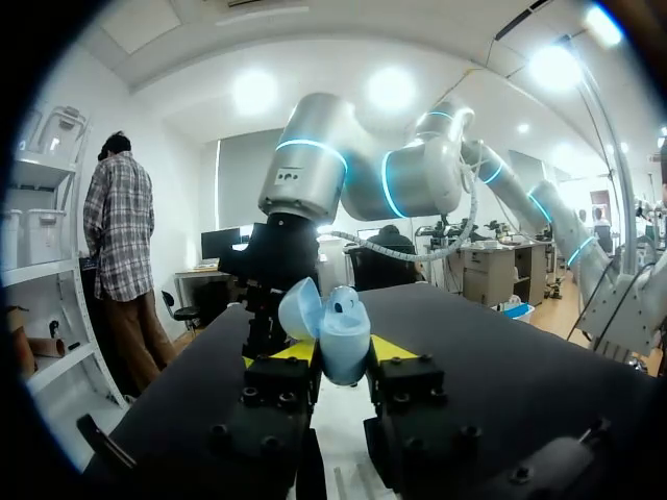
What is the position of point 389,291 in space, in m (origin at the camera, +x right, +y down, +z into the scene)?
(0.148, 0.118, 0.695)

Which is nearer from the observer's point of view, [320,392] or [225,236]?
[320,392]

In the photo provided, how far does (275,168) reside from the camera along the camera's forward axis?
225mm

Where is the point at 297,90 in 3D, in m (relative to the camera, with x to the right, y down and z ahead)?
(-0.475, -1.707, 1.765)

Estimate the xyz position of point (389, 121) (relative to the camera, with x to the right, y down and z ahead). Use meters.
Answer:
(0.634, -1.850, 2.588)

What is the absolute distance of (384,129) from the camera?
2.712m

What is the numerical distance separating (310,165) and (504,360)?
36.1cm

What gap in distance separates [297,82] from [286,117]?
660mm

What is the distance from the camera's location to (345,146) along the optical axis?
24.7 centimetres

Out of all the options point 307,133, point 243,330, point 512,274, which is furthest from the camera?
point 512,274

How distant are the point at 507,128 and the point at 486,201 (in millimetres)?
1417

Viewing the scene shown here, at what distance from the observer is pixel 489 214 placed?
278.8 centimetres

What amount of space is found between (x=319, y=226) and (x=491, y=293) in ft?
5.846

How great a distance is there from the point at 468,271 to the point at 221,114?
3.070 metres

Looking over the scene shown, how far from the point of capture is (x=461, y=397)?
18.2 centimetres

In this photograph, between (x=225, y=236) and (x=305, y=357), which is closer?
(x=305, y=357)

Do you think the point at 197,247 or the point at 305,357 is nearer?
the point at 305,357

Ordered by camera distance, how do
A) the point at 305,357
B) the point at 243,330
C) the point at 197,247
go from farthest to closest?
the point at 197,247, the point at 243,330, the point at 305,357

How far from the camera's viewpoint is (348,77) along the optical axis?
165.1 cm

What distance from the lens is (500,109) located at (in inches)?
77.29

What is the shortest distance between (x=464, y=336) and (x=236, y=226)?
108.69 inches

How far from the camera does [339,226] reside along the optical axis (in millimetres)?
2724

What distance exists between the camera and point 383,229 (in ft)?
6.041
